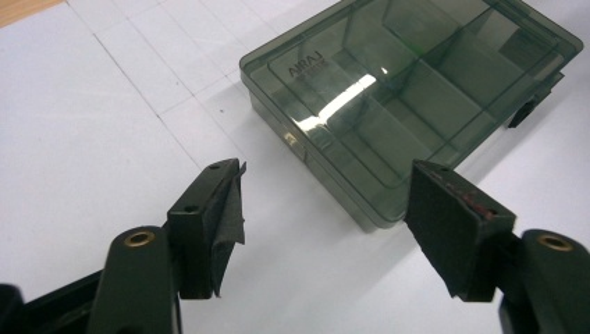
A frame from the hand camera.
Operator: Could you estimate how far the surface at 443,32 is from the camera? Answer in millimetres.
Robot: about 217 millimeters
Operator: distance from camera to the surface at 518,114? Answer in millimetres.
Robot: about 219 millimeters
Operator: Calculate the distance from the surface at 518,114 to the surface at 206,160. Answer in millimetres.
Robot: about 227 millimeters
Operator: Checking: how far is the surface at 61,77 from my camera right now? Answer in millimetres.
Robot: about 232 millimeters
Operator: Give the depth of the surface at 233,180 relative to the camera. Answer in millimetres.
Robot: about 94 millimeters
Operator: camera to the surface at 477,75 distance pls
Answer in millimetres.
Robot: about 222 millimeters
